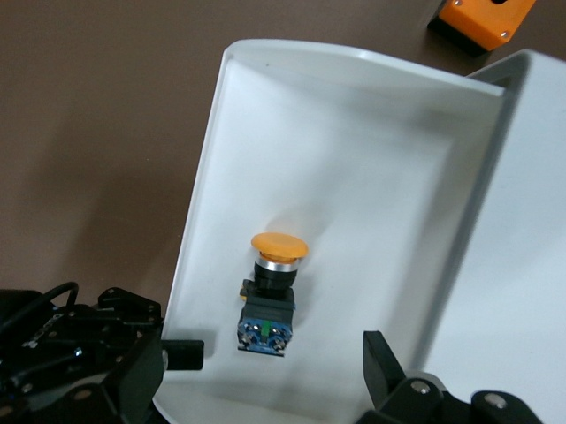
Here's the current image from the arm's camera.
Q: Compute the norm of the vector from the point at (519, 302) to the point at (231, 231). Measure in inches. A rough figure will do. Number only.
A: 7
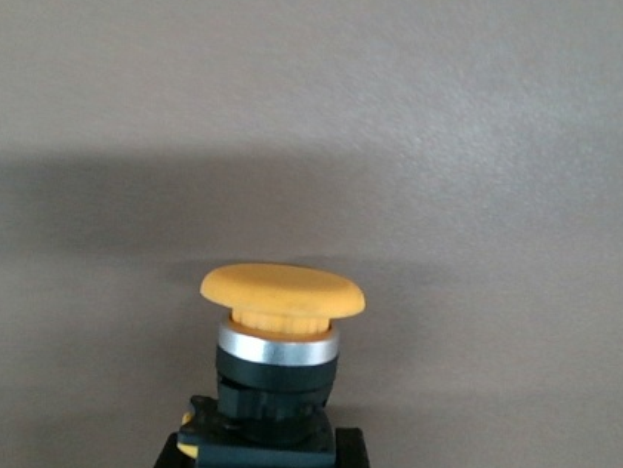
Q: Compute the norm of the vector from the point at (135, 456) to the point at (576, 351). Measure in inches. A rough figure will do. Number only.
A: 5
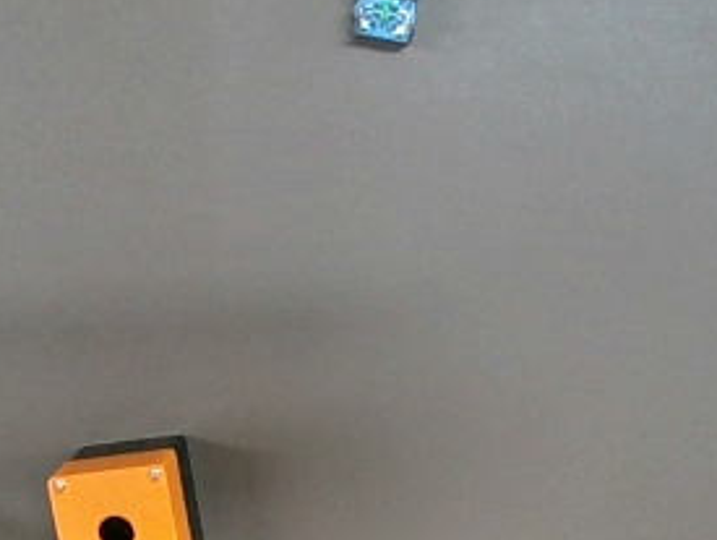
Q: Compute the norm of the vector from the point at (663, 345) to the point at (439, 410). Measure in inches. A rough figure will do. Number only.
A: 6
